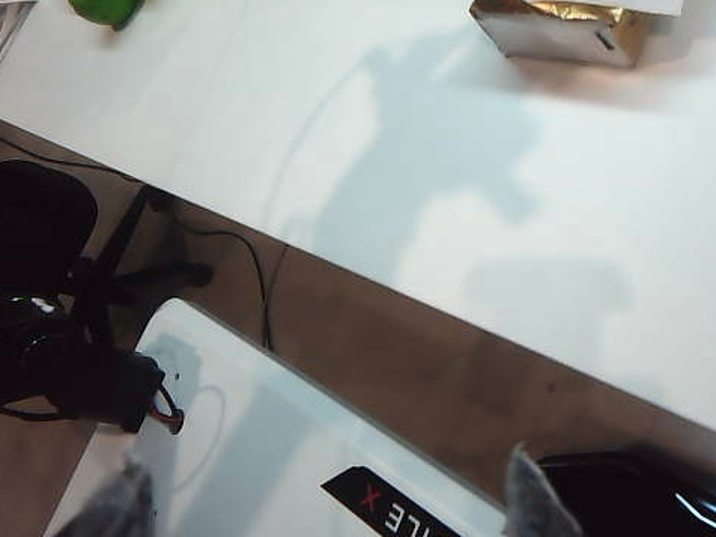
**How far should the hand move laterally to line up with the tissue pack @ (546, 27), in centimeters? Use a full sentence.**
The left/right displacement of the tissue pack @ (546, 27) relative to the tool tip is 9.1 centimeters to the right.

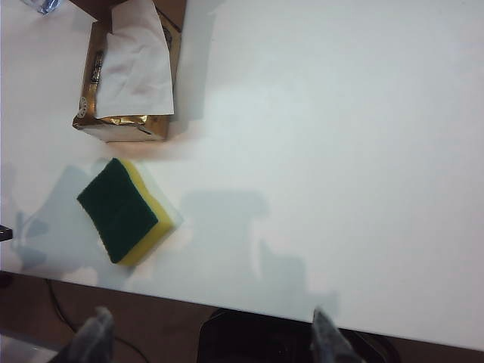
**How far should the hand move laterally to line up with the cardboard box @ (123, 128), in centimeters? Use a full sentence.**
The left/right displacement of the cardboard box @ (123, 128) relative to the tool tip is 13.3 centimeters to the left.

